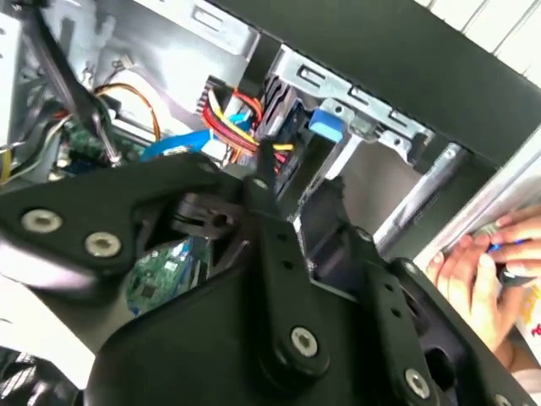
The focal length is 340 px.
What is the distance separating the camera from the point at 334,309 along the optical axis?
85 millimetres

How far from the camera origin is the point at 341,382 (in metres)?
0.068

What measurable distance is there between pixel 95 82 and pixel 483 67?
28.8cm

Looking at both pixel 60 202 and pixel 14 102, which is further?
pixel 14 102

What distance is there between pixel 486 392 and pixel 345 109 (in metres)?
0.121

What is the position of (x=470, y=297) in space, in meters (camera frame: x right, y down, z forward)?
(0.237, 0.113, 0.391)

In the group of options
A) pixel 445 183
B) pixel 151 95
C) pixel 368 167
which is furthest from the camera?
pixel 151 95

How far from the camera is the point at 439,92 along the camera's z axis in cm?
14.2

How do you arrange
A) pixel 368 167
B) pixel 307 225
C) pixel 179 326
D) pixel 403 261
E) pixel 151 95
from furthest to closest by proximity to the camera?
pixel 151 95, pixel 368 167, pixel 307 225, pixel 403 261, pixel 179 326

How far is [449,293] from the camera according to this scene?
1.331 feet

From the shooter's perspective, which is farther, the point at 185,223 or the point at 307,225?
the point at 307,225

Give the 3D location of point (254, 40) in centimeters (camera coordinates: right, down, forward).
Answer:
(-0.6, -6.5, 13.4)

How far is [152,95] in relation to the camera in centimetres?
30.7

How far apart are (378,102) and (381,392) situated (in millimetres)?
118

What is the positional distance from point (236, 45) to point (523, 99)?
0.413ft

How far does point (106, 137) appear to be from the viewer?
0.787 feet

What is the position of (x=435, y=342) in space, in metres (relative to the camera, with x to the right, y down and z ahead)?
(0.049, 0.042, 0.098)

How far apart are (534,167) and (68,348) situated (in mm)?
448

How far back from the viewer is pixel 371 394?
0.224 ft

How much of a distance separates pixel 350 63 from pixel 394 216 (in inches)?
3.45

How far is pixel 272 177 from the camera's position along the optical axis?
0.123m

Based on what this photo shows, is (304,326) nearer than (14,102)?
Yes

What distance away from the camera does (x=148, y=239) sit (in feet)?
0.320
